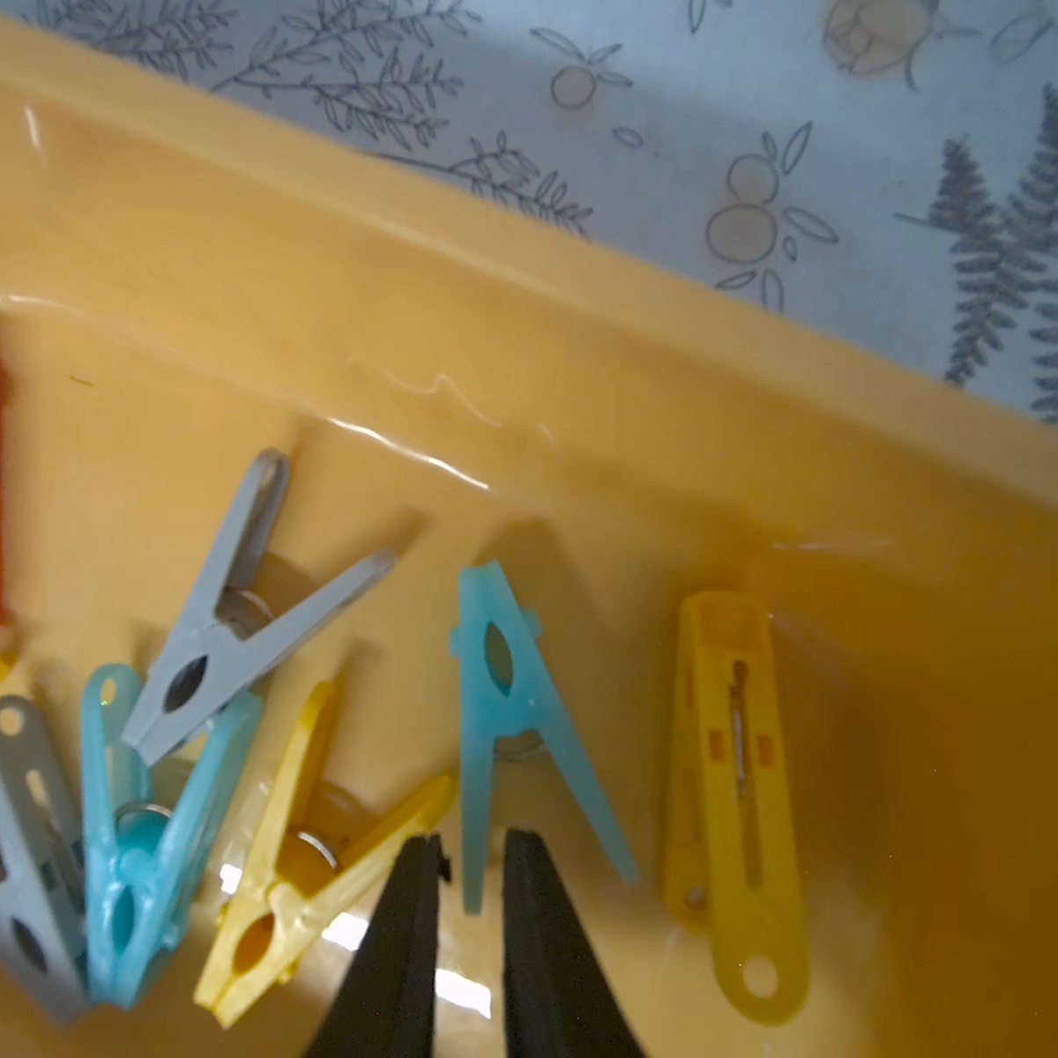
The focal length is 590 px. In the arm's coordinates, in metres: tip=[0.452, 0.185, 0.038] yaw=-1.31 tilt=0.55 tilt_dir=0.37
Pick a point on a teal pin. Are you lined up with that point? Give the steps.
Teal pin: at (501, 726)
Where the gripper would land: (473, 867)
Gap right in the image ≈ 0.004 m
Gap up in the image ≈ 0.020 m
Image right, in the arm's axes = (cos(yaw), sin(yaw)) = (cos(-1.31), sin(-1.31)) = (0.258, -0.966)
Image up, in the arm's axes = (-sin(yaw), cos(yaw)) = (0.966, 0.258)
Move = gap right × image right + gap up × image up = 0.004 × (0.258, -0.966) + 0.020 × (0.966, 0.258) = (0.020, 0.001) m
New position = tip + move = (0.452, 0.185) + (0.020, 0.001) = (0.472, 0.186) m
Length of the move = √(0.020² + 0.001²) = 0.02002 m
Lined up (within 0.02 m)? 0.02002 ≥ 0.02, so no
